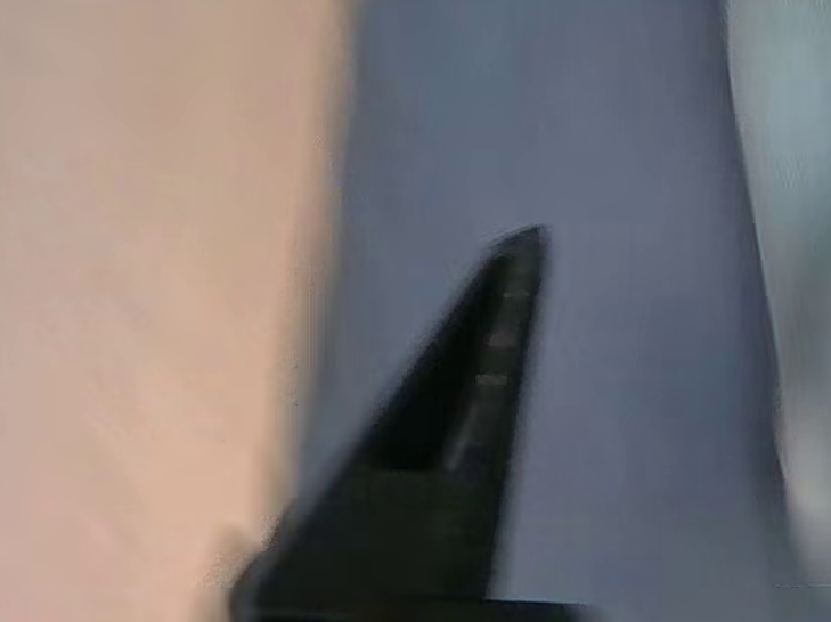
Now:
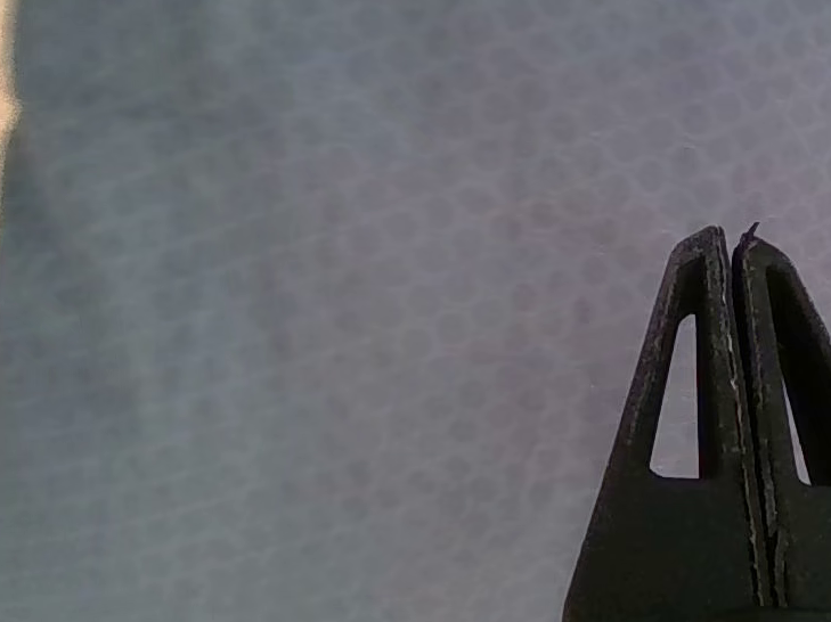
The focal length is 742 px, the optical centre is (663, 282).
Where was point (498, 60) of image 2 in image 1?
[584, 438]
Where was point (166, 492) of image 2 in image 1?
out of view
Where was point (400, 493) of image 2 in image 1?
out of view
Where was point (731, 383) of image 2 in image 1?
on the gripper
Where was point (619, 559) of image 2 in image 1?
on the gripper
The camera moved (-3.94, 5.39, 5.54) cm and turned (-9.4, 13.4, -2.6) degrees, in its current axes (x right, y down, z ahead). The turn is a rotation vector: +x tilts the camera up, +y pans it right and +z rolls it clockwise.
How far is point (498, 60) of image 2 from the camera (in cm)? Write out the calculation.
Match in image 1: (584, 438)
Lens distortion: small
Without the rotation = (584, 438) rotated by (9.4, -13.4, 2.6) degrees = (399, 311)
Disparity in y = 311 - 60 = 251 px
Pixels from centre = 311 - 282 = 29 px
Depth = (focal length * move down - pixels from centre * move ahead) / disparity = (742 * 5.39 - 29 * 5.54) / 251 = (3999.38 - 160.66) / 251 = 3838.72 / 251 = 15.3 cm
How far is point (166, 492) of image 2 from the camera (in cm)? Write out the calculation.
Match in image 1: out of view, so can't triangulate
Depth by eye: about 15.7 cm
